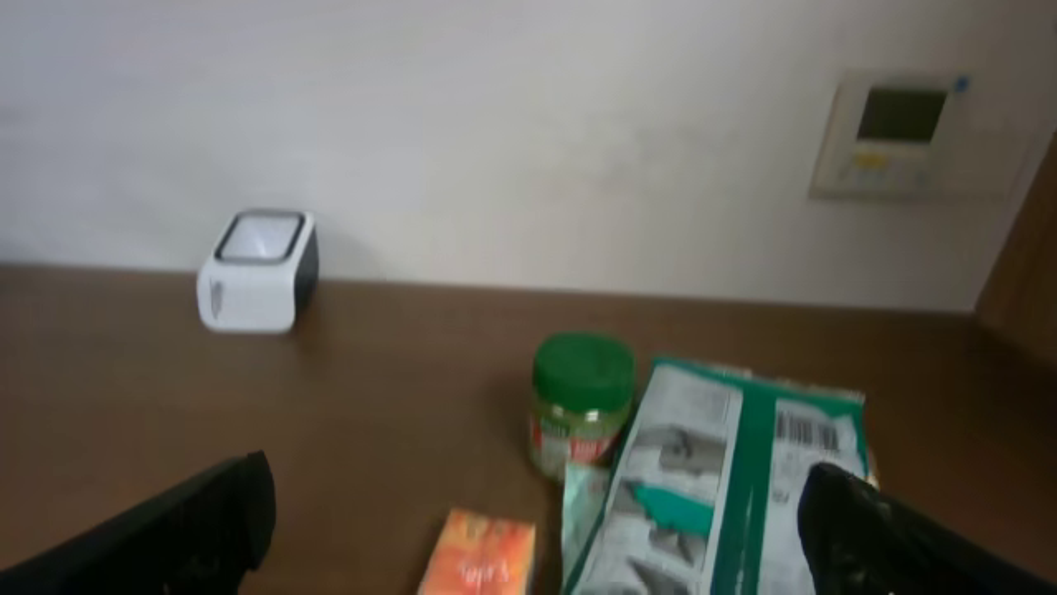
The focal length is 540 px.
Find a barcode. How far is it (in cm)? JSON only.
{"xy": [801, 430], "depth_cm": 32.4}
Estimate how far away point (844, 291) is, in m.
0.64
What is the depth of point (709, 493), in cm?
28.2
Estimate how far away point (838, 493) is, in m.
0.08
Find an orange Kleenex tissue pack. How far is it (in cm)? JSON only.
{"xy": [483, 552], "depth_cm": 27.3}
